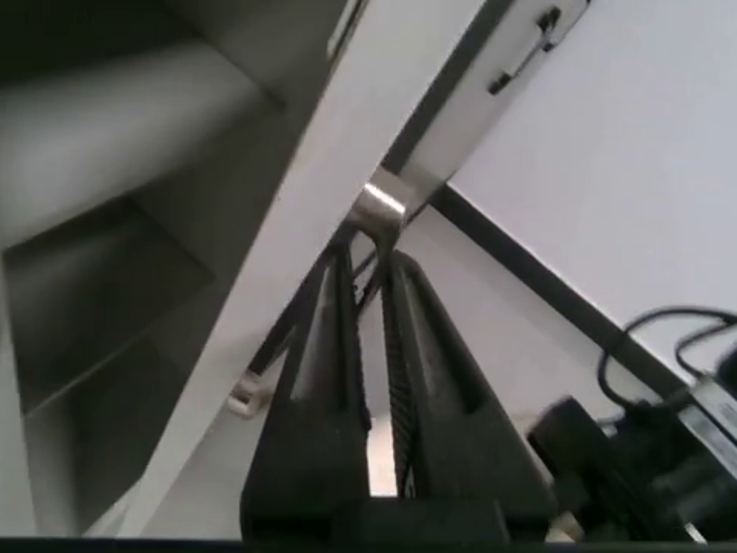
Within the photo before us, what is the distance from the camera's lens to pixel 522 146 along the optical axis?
123.6cm

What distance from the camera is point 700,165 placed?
1209 millimetres

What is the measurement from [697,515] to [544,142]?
45.05 inches

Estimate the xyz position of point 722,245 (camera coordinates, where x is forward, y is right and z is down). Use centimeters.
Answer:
(127.8, 85.9, -7.6)

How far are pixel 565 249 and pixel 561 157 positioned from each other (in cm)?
23.3

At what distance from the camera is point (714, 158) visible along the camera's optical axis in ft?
3.92

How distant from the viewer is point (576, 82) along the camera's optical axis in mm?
1201

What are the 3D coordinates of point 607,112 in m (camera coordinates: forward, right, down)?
(1.223, 0.560, -0.387)

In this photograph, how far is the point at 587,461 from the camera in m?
0.25

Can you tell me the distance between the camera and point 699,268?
1276mm

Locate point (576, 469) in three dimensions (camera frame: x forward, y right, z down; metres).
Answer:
(0.252, 0.102, 0.095)

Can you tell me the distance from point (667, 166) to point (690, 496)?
1.21 m

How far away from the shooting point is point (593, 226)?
1385 mm

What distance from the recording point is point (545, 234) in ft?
4.35

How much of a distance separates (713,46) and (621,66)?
0.17m

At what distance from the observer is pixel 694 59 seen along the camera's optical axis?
43.55 inches
